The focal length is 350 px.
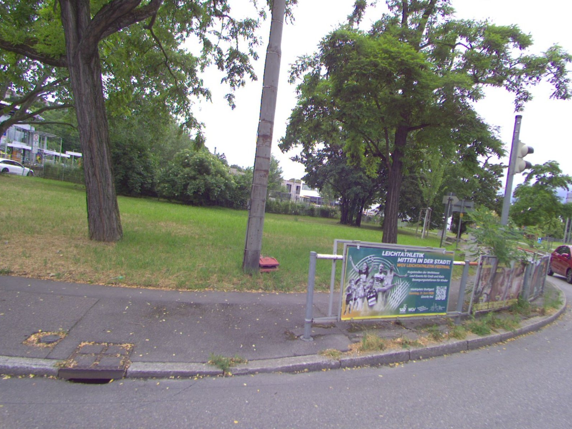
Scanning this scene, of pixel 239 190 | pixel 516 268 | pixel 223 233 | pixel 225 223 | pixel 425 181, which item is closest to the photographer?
pixel 516 268

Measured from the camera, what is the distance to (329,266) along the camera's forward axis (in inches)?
305

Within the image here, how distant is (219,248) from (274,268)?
2597 mm

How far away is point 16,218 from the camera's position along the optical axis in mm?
8573

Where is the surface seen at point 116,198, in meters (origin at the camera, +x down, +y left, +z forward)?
(-0.31, 3.49, 7.43)

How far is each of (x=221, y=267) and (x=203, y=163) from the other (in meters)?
18.7

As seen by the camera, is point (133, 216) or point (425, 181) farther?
point (425, 181)

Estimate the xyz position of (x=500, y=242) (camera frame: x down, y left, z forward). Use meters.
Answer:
(0.45, -3.59, 5.76)

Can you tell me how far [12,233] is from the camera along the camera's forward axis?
6.97 metres

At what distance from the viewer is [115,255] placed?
650 cm

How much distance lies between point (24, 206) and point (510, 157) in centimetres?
1282

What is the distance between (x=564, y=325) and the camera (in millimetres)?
6356

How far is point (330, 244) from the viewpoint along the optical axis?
41.4 feet

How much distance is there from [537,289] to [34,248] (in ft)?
32.4

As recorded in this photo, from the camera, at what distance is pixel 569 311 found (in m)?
7.63

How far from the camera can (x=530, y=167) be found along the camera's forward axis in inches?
262

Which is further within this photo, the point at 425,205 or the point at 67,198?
the point at 425,205

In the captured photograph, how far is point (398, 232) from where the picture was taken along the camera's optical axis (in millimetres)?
12320

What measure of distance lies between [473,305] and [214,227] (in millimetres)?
8909

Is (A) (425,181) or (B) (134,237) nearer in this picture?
(B) (134,237)

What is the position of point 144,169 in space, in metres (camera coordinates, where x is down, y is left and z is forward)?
(-3.15, 10.33, 26.27)

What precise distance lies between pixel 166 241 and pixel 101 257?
2.03 meters

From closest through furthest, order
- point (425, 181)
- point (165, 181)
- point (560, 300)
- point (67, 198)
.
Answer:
point (560, 300)
point (67, 198)
point (165, 181)
point (425, 181)
